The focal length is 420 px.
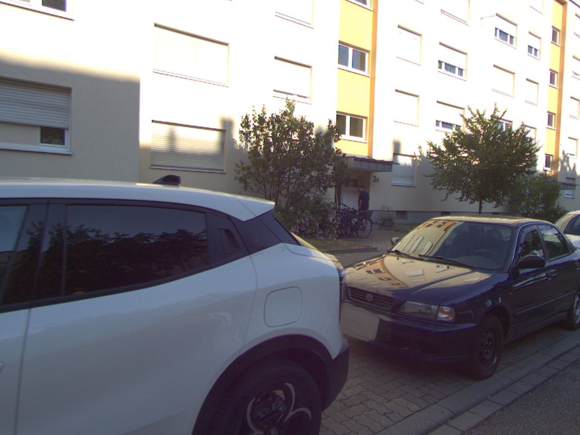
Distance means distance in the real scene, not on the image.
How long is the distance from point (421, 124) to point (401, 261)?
658 inches

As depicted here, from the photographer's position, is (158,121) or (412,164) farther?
(412,164)

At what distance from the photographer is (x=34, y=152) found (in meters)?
8.76

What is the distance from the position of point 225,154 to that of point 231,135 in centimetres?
65

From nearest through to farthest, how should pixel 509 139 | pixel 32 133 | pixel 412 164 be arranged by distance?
pixel 32 133, pixel 509 139, pixel 412 164

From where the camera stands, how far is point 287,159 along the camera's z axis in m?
13.8

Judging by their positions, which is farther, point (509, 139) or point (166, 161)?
point (509, 139)

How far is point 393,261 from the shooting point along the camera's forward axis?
439cm

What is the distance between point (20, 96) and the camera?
8.70 metres

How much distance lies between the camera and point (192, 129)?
13.5m

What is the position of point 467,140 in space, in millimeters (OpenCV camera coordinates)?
(7003, -2922, 16464)

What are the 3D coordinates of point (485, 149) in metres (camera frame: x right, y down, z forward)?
(7.30, -2.45, 15.59)

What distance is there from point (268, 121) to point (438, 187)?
11.6 metres

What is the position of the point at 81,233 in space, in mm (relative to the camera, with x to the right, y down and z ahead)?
(-767, 55, 1574)

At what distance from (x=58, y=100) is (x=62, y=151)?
42.4 inches

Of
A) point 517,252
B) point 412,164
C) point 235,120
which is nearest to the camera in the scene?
point 517,252

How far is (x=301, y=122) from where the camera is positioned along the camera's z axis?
1292cm

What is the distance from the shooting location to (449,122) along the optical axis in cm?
2135

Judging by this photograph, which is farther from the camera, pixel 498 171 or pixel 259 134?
pixel 498 171

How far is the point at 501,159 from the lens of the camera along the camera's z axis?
16.2m

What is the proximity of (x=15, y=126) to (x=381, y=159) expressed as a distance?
12.1 meters

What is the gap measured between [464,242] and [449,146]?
13.1 m

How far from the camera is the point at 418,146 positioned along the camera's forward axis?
19675 millimetres
